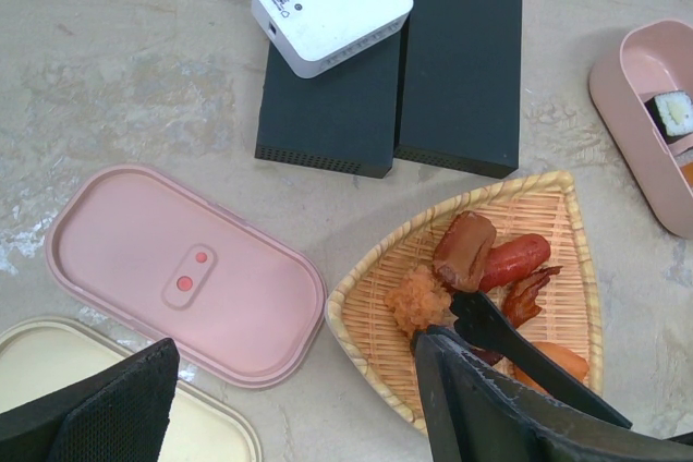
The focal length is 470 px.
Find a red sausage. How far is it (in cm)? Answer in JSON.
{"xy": [513, 260], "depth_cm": 33.7}
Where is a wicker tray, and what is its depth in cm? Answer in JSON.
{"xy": [529, 204], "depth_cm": 35.7}
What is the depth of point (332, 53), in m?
0.327
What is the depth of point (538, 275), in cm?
34.6
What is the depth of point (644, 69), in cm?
43.8
